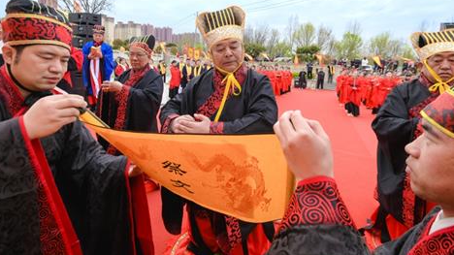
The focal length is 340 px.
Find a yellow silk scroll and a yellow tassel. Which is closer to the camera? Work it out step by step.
Yellow silk scroll: at (211, 168), depth ≈ 113.7 cm
Yellow tassel: at (228, 88), depth ≈ 181.4 cm
Depths: 113.7 < 181.4
Closer: yellow silk scroll
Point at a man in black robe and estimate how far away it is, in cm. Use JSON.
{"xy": [220, 114], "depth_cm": 177.9}
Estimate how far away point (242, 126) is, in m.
1.634
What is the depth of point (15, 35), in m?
1.211
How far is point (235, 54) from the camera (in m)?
1.852
